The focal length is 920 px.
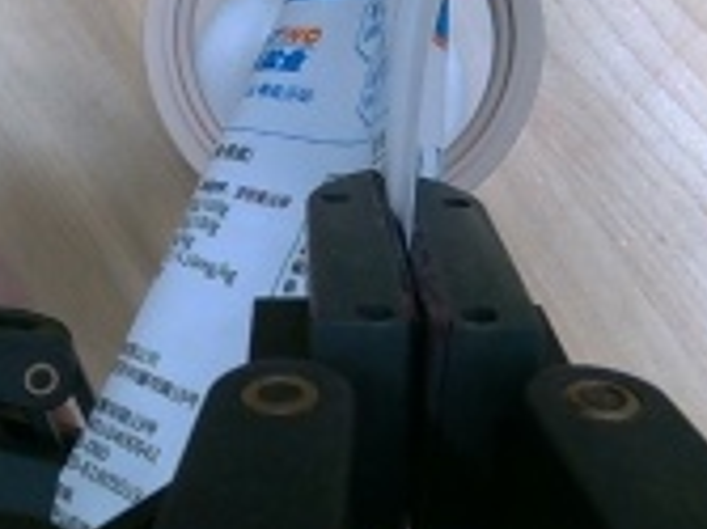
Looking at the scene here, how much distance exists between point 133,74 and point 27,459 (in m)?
0.159

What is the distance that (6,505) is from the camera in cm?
13.4

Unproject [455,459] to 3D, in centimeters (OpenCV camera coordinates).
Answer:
(0.9, 1.7, 8.4)

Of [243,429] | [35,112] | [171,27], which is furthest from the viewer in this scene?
[35,112]

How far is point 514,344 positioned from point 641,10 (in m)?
0.222

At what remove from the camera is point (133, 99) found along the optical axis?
26.7cm

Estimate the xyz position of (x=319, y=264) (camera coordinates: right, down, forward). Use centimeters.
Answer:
(-0.3, 0.0, 9.2)

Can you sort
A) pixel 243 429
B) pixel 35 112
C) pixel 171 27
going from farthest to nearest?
pixel 35 112 → pixel 171 27 → pixel 243 429

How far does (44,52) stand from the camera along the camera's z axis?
0.868 feet

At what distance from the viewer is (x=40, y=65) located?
0.265 metres

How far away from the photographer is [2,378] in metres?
0.132

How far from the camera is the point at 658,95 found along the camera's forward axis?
27.6cm

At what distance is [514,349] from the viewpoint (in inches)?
3.18

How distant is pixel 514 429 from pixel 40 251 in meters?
0.217

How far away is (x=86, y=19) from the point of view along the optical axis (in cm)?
26.5

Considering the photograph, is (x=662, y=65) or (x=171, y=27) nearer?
(x=171, y=27)

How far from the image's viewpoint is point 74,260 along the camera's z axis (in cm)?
26.9

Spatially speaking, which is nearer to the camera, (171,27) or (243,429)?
(243,429)

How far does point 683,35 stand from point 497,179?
0.070m

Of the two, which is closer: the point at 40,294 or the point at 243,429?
the point at 243,429

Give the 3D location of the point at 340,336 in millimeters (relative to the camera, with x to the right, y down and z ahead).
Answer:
(-1, 6, 81)

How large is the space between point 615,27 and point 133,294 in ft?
0.537

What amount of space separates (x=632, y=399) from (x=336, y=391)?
0.024 metres
